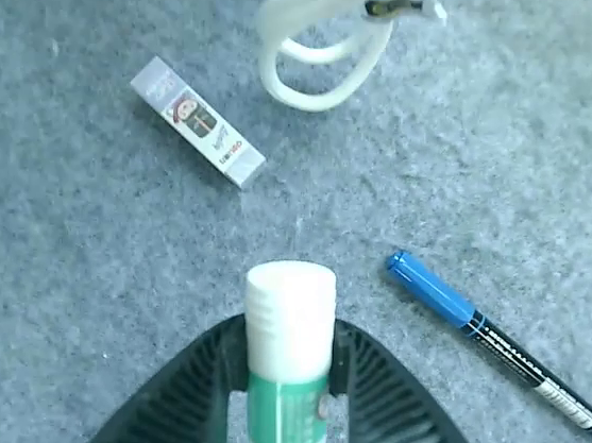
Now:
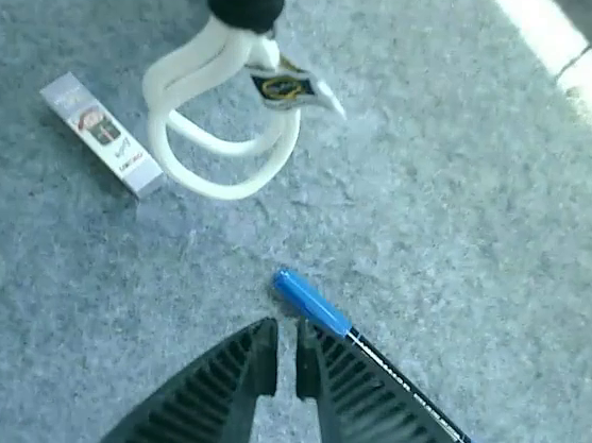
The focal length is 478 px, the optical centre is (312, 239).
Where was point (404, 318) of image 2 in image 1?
[530, 294]
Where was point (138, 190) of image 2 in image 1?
[241, 182]
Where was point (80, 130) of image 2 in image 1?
[175, 122]
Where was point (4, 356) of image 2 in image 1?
[138, 358]
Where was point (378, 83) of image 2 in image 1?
[496, 17]
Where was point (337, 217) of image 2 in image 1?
[451, 188]
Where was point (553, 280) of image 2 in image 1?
out of view
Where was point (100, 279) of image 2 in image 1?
[214, 277]
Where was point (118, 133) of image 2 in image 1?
[214, 121]
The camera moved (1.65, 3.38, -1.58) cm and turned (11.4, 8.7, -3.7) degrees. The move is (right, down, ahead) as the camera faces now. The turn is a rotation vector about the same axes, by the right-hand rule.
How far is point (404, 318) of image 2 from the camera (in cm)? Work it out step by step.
In image 1: (530, 294)
Lens distortion: small
Corrected for the turn = (530, 294) rotated by (-11.4, -8.7, 3.7) degrees = (448, 400)
Disparity in y = 400 - 318 = 82 px
Pixels from centre = 400 - 239 = 161 px
Depth = (focal length · move down - pixels from centre · move ahead) / disparity = (478 · 3.38 - 161 · (-1.58)) / 82 = (1615.64 - (-254.38)) / 82 = 1870.02 / 82 = 22.8 cm
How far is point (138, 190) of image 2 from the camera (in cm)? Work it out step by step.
In image 1: (241, 182)
Lens distortion: small
Corrected for the turn = (241, 182) rotated by (-11.4, -8.7, 3.7) degrees = (166, 270)
Disparity in y = 270 - 190 = 80 px
Pixels from centre = 270 - 239 = 31 px
Depth = (focal length · move down - pixels from centre · move ahead) / disparity = (478 · 3.38 - 31 · (-1.58)) / 80 = (1615.64 - (-48.98)) / 80 = 1664.62 / 80 = 20.8 cm
